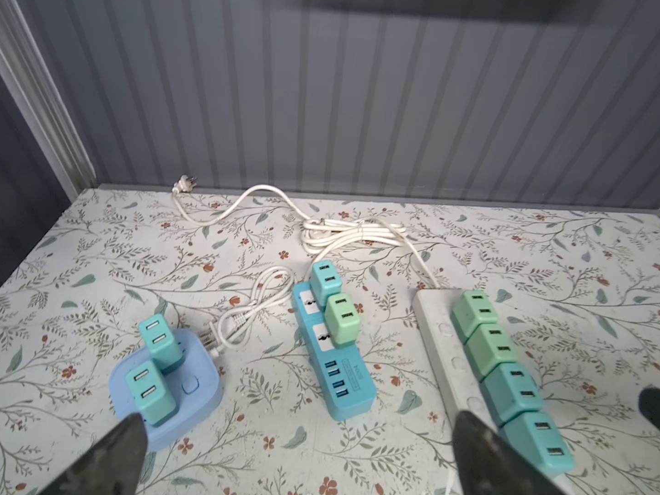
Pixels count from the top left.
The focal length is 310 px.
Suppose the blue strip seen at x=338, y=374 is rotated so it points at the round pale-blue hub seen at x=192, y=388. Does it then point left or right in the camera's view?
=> Left
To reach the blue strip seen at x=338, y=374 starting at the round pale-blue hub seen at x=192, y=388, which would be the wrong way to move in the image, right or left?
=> Left
